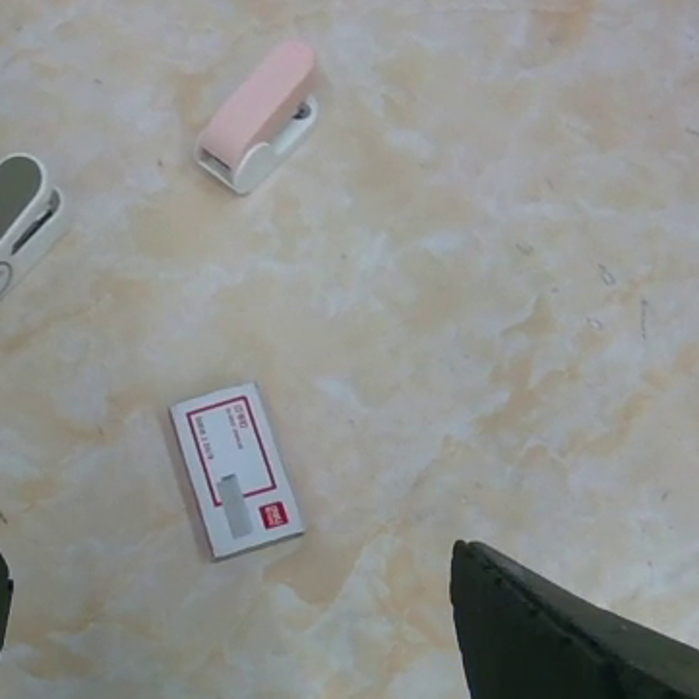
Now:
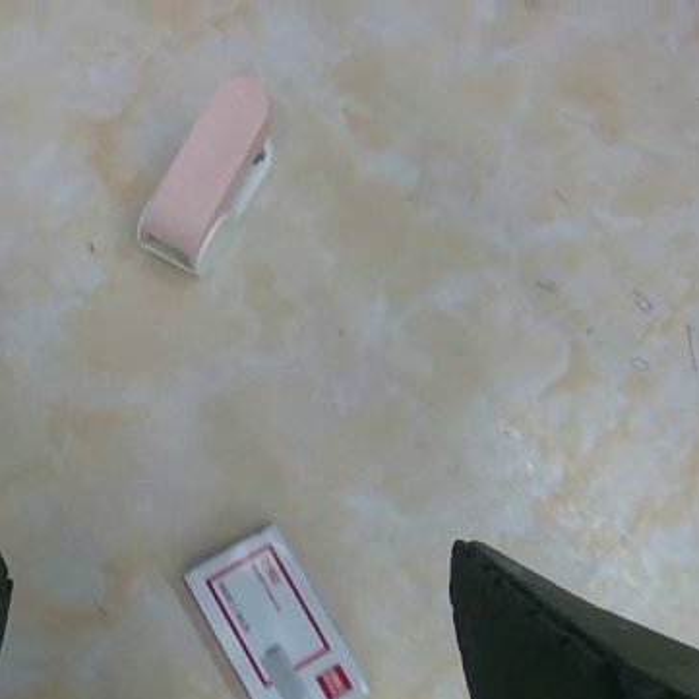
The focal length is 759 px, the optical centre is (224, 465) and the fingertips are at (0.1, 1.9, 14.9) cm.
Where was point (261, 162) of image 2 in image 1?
[305, 118]
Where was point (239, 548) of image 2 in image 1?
[219, 394]
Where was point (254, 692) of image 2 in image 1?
[205, 509]
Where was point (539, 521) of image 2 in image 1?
[481, 432]
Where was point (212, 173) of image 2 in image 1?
[258, 104]
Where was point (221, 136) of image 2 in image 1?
[271, 80]
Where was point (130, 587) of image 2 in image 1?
[127, 418]
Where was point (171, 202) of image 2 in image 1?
[222, 123]
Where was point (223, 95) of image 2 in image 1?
[279, 52]
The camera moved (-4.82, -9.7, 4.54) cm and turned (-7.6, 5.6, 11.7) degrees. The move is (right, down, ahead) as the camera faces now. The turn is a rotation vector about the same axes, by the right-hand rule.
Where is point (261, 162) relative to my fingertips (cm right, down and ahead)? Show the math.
Match in image 1: (305, 118)
Lens distortion: small
Without the rotation = (305, 118) rotated by (7.6, -5.6, -11.7) degrees = (146, -14)
Parallax in y = -14 - 162 = -176 px
Pixels from centre = -14 - 465 = -479 px
Depth = (focal length * move down - pixels from centre * move ahead) / parallax = (759 * (-9.7) - (-479) * 4.54) / (-176) = (-7362.3 - (-2174.66)) / (-176) = -5187.64 / (-176) = 29.5 cm
Right of the camera = (x - centre x) * depth / focal length = (261 - 224) * 29.5 / 759 = 1.4 cm
Down from the camera = (y - centre y) * depth / focal length = (162 - 465) * 29.5 / 759 = -11.8 cm
From the fingertips = (right, down, depth) - fingertips = (1.4, -11.8, 29.5) - (0.1, 1.9, 14.9) = (1.3, -13.7, 14.6) cm
Between the fingers? no
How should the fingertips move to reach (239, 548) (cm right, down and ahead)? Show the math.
Match in image 1: (219, 394)
Lens distortion: small
Without the rotation = (219, 394) rotated by (7.6, -5.6, -11.7) degrees = (119, 301)
Parallax in y = 301 - 548 = -247 px
Pixels from centre = 301 - 465 = -164 px
Depth = (focal length * move down - pixels from centre * move ahead) / parallax = (759 * (-9.7) - (-164) * 4.54) / (-247) = (-7362.3 - (-744.56)) / (-247) = -6617.74 / (-247) = 26.8 cm
Right of the camera = (x - centre x) * depth / focal length = (239 - 224) * 26.8 / 759 = 0.5 cm
Down from the camera = (y - centre y) * depth / focal length = (548 - 465) * 26.8 / 759 = 2.9 cm
From the fingertips = (right, down, depth) - fingertips = (0.5, 2.9, 26.8) - (0.1, 1.9, 14.9) = (0.4, 1.0, 11.9) cm
Between the fingers? no
